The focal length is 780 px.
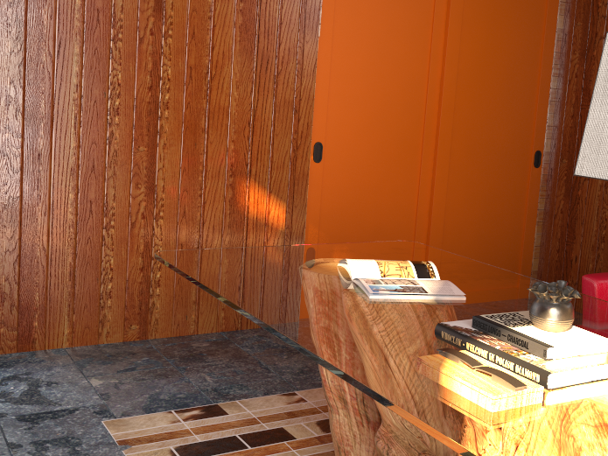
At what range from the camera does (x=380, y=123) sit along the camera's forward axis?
429 centimetres

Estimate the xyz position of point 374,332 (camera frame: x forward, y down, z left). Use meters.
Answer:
(1.95, 0.26, -0.18)

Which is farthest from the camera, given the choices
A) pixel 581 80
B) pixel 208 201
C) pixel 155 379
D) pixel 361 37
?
pixel 581 80

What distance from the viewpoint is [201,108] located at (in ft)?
12.1

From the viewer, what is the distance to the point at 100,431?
2757mm

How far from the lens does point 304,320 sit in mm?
2013

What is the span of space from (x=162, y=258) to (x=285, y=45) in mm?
1640

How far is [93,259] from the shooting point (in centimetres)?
357

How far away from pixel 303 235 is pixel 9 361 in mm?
1547

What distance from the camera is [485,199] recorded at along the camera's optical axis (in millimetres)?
4738

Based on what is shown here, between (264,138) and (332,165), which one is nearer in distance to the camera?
(264,138)

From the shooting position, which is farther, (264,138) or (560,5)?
(560,5)

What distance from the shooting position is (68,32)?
131 inches

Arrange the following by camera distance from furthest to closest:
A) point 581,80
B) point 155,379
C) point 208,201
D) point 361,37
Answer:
1. point 581,80
2. point 361,37
3. point 208,201
4. point 155,379

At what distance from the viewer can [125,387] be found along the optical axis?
3169 millimetres

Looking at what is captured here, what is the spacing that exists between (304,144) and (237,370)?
4.04ft

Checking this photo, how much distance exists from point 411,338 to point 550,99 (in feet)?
11.1

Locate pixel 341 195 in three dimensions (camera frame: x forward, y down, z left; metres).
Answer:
(4.25, -0.18, -0.21)

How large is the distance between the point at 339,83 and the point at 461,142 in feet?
2.97

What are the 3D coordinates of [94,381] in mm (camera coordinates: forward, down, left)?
(3213, 621, 851)

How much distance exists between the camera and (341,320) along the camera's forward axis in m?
2.03

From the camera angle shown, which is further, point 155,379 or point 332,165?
point 332,165

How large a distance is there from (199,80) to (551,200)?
2.49 meters
